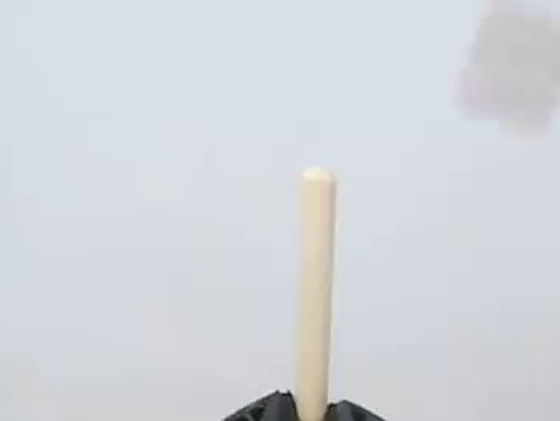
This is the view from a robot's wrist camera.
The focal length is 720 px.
The estimated depth of the point at (458, 172) from the camera is 425 mm.
The z-distance from the camera to the point at (346, 165) is 443 mm.
From the viewpoint of this photo, the point at (212, 296) is 491 mm away.
As the crow flies, the point at (346, 165) to the point at (74, 68) is 180 mm.
